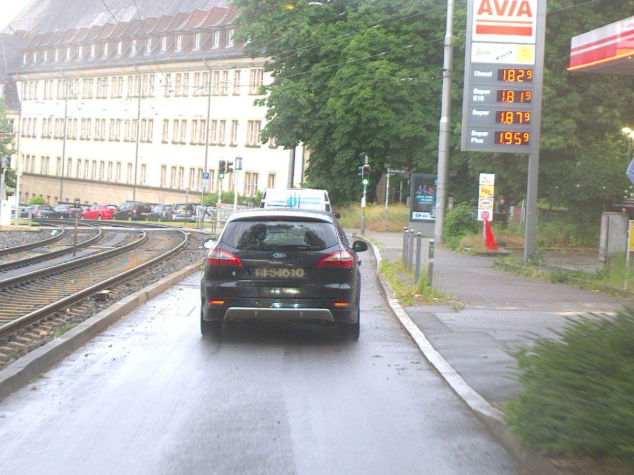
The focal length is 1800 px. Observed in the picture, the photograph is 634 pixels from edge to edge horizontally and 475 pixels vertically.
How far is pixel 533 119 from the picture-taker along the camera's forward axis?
142 feet

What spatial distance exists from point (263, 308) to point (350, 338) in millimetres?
1175

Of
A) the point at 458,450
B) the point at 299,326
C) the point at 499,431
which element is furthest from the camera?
the point at 299,326

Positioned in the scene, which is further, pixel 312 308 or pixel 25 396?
pixel 312 308

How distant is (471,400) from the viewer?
46.4 ft

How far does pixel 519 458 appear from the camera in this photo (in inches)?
428

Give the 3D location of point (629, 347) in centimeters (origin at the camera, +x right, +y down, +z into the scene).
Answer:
(155, 54, 897)

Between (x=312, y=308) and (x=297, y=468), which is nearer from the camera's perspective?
(x=297, y=468)

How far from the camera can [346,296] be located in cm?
1922

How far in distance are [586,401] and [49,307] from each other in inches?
676

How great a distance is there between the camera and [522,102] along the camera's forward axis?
142ft

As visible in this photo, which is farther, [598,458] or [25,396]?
[25,396]

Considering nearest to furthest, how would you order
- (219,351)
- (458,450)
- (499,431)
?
(458,450)
(499,431)
(219,351)

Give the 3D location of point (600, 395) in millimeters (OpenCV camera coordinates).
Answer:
(1387, 768, 8831)

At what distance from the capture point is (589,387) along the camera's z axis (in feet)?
29.8

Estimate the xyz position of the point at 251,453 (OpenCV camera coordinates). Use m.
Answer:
(-0.40, 1.30, 10.92)

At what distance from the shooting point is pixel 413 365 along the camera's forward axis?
56.3ft

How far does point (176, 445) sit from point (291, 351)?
711 cm

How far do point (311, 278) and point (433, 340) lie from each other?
1.66 meters

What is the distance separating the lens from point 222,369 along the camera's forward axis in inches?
632

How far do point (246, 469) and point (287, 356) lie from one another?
9.16 m

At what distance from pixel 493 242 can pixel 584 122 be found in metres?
6.00

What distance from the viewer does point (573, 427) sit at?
873 cm
